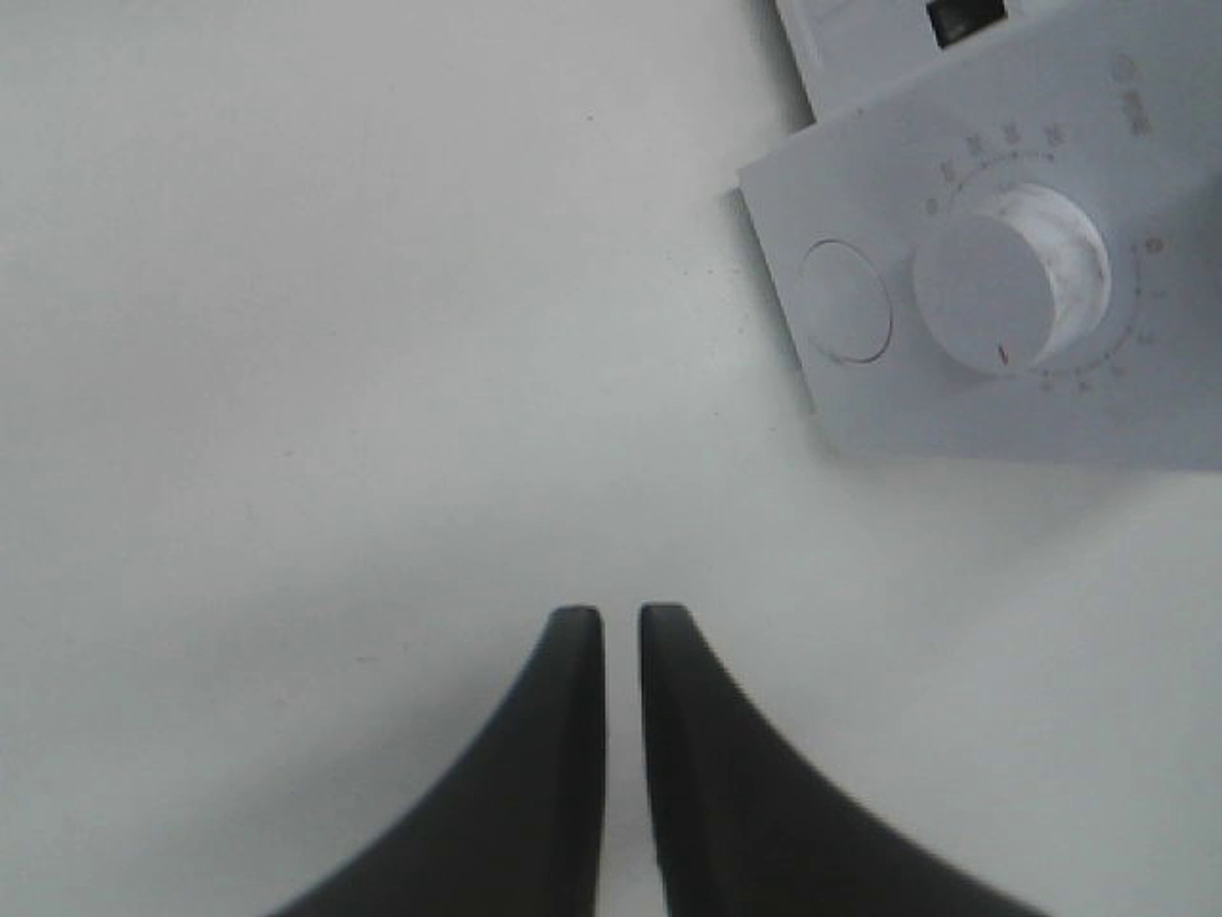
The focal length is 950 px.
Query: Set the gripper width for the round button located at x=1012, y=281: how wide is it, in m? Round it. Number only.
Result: 0.04
